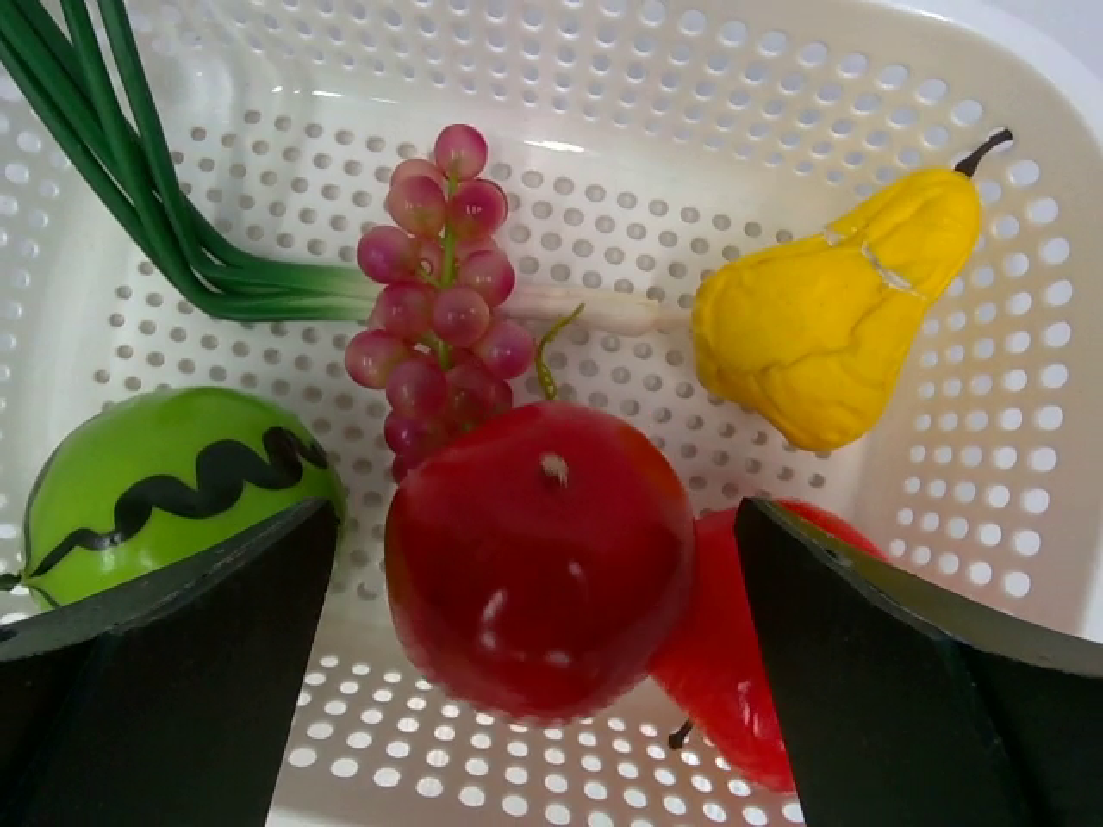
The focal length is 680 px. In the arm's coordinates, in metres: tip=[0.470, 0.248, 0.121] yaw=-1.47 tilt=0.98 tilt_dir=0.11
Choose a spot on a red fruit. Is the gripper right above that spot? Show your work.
Red fruit: at (542, 533)
Where the gripper would land: (534, 510)
Offset right in the image: about 0.002 m
Offset up in the image: about -0.005 m
Image right, in the arm's axes = (cos(yaw), sin(yaw)) = (cos(-1.47), sin(-1.47)) = (0.101, -0.995)
Image up, in the arm's axes = (-sin(yaw), cos(yaw)) = (0.995, 0.101)
Move = offset right * image right + offset up * image up = 0.002 * (0.101, -0.995) + (-0.005) * (0.995, 0.101) = (-0.005, -0.002) m
New position = tip + move = (0.470, 0.248) + (-0.005, -0.002) = (0.465, 0.246) m
Length of the move = sqrt((-0.005)^2 + (-0.002)^2) = 0.005 m
Lined up (within 0.02 m)? 0.005 < 0.02, so yes
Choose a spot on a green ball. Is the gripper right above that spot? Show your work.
Green ball: at (166, 474)
Where the gripper would land: (534, 510)
Offset right in the image: about -0.091 m
Offset up in the image: about 0.006 m
Image right, in the arm's axes = (cos(yaw), sin(yaw)) = (cos(-1.47), sin(-1.47)) = (0.101, -0.995)
Image up, in the arm's axes = (-sin(yaw), cos(yaw)) = (0.995, 0.101)
Move = offset right * image right + offset up * image up = -0.091 * (0.101, -0.995) + 0.006 * (0.995, 0.101) = (-0.003, 0.091) m
New position = tip + move = (0.470, 0.248) + (-0.003, 0.091) = (0.467, 0.339) m
Length of the move = sqrt((-0.003)^2 + 0.091^2) = 0.091 m
Lined up (within 0.02 m)? 0.091 >= 0.02, so no
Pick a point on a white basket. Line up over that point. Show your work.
White basket: at (676, 136)
Where the gripper would land: (534, 510)
Offset right in the image: about 0.048 m
Offset up in the image: about 0.129 m
Image right, in the arm's axes = (cos(yaw), sin(yaw)) = (cos(-1.47), sin(-1.47)) = (0.101, -0.995)
Image up, in the arm's axes = (-sin(yaw), cos(yaw)) = (0.995, 0.101)
Move = offset right * image right + offset up * image up = 0.048 * (0.101, -0.995) + 0.129 * (0.995, 0.101) = (0.133, -0.035) m
New position = tip + move = (0.470, 0.248) + (0.133, -0.035) = (0.603, 0.213) m
Length of the move = sqrt(0.133^2 + (-0.035)^2) = 0.138 m
Already lined up (within 0.02 m)? 0.138 >= 0.02, so no
